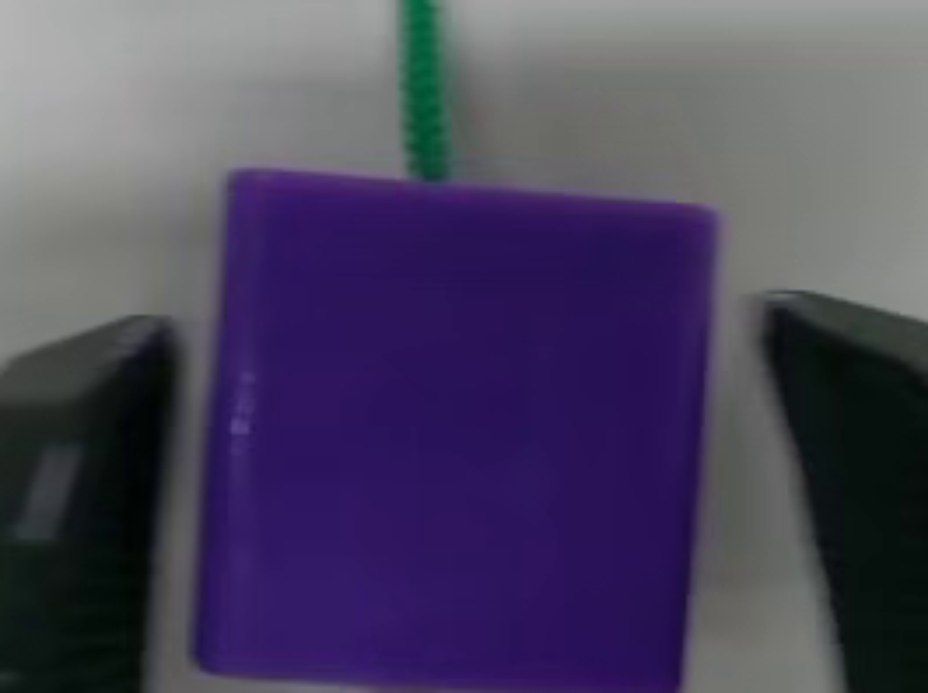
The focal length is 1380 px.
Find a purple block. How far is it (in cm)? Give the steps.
Pixel: (460, 372)
Endpoints: (435, 687), (474, 188)
Size in the image = √((474 - 435)² + (687 - 188)²) = 501 px
Physical size ≈ 3.0 cm
Distance from the camera = focal length × physical size / size in the image = 1380 × 3.0 / 501 = 8.3 cm
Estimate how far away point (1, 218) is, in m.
0.104
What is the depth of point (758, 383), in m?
0.102
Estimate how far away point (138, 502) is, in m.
0.092
